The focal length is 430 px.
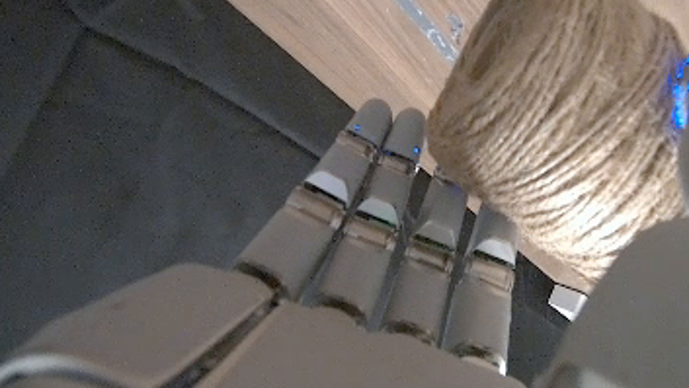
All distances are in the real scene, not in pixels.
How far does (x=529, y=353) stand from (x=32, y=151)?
82.7 cm

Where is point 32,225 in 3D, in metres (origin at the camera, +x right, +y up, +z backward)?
(-0.295, -0.032, -0.495)

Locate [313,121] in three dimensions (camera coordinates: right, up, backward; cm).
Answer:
(-3.4, 8.4, -58.7)

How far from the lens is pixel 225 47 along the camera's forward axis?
1.778ft

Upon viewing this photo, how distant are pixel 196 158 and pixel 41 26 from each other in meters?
0.165

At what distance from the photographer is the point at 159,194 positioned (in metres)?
0.531

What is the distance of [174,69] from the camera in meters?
0.527

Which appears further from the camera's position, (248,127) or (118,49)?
(248,127)

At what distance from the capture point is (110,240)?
0.519 meters

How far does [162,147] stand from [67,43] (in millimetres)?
115

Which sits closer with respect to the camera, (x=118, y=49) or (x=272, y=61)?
(x=118, y=49)

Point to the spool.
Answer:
(572, 102)

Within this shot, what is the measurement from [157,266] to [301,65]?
275mm

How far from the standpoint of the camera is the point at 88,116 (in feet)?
1.658

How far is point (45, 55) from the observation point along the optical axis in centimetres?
49.0

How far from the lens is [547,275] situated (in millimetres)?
858

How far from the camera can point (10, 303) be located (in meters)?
0.494
